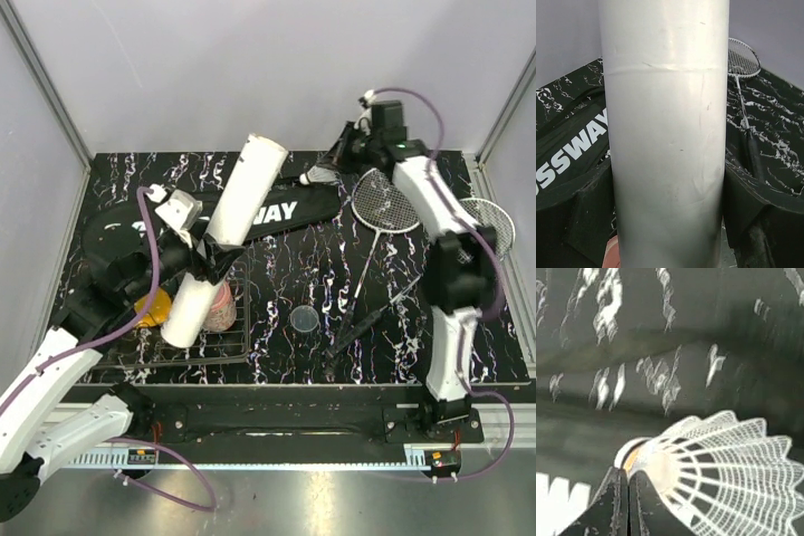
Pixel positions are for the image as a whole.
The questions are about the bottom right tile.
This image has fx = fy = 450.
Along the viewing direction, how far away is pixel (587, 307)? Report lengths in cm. roughly 28.8 centimetres
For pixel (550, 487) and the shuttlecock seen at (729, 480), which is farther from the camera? pixel (550, 487)
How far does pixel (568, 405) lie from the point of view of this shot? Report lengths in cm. roughly 29.3 centimetres
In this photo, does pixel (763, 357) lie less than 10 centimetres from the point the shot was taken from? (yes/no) no
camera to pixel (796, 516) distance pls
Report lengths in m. roughly 0.184 metres
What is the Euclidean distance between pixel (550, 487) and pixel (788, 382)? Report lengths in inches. roughly 7.4 inches
